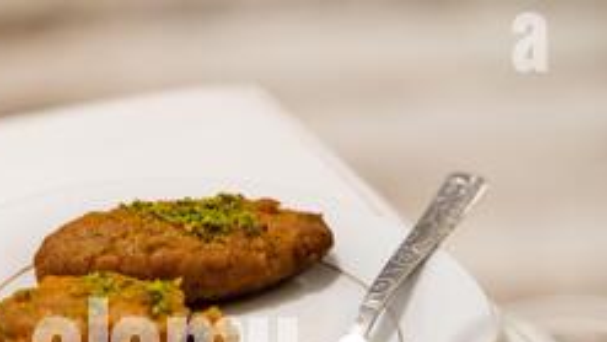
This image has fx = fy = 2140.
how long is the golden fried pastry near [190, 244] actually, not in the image 9.4 centimetres
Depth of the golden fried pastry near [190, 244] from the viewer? 67.2 centimetres
